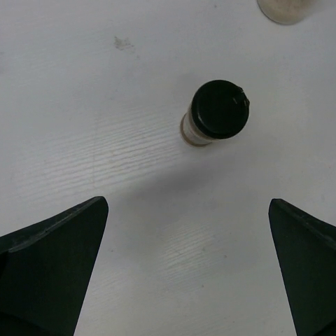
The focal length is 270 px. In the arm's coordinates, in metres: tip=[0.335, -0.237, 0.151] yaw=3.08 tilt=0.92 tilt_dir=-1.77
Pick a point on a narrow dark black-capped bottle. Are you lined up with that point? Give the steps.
Narrow dark black-capped bottle: pixel (215, 116)
Going straight down, the gripper lands at: (169, 192)
Error right in the picture: about 0.021 m
Error up in the picture: about 0.054 m
Picture right, in the arm's axes = (cos(yaw), sin(yaw)) = (cos(3.08), sin(3.08)) = (-0.998, 0.062)
Picture up, in the arm's axes = (-sin(yaw), cos(yaw)) = (-0.062, -0.998)
Move = error right * picture right + error up * picture up = 0.021 * (-0.998, 0.062) + 0.054 * (-0.062, -0.998) = (-0.024, -0.053) m
Goal = tip + move = (0.335, -0.237) + (-0.024, -0.053) = (0.311, -0.290) m
Distance to move = sqrt((-0.024)^2 + (-0.053)^2) = 0.058 m
Lined up (within 0.02 m)? 0.058 >= 0.02, so no
